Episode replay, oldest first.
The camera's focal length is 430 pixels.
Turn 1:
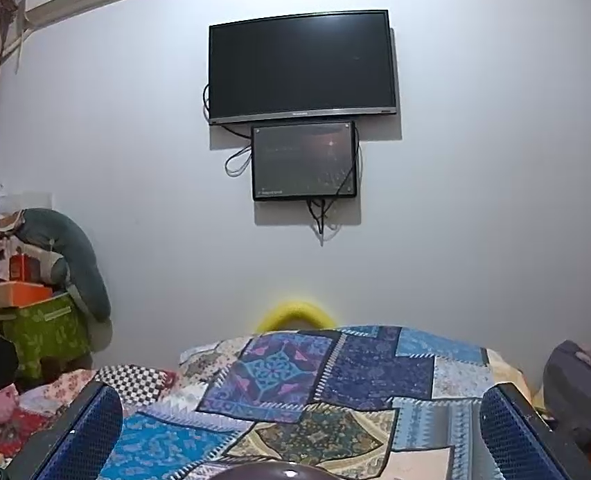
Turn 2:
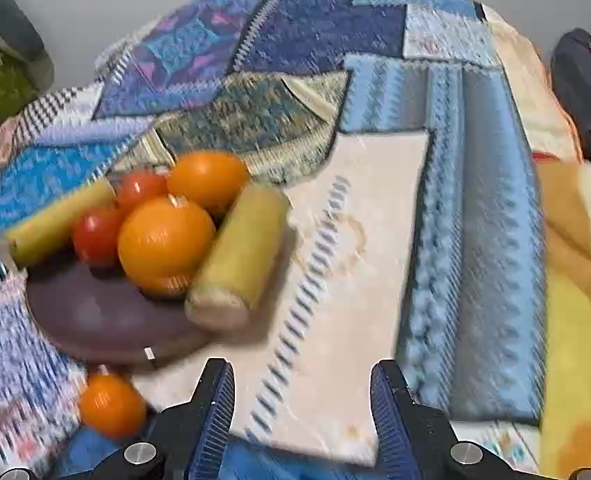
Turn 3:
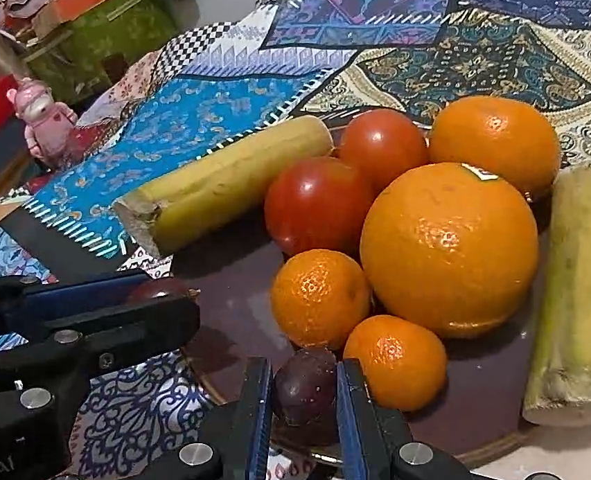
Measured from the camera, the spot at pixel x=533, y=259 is 13 centimeters away.
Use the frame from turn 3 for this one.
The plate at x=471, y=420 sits 12 centimeters from the camera.
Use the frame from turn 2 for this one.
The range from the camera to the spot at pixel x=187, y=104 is 50 centimeters.
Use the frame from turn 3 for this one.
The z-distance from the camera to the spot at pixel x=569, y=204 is 14 centimeters.
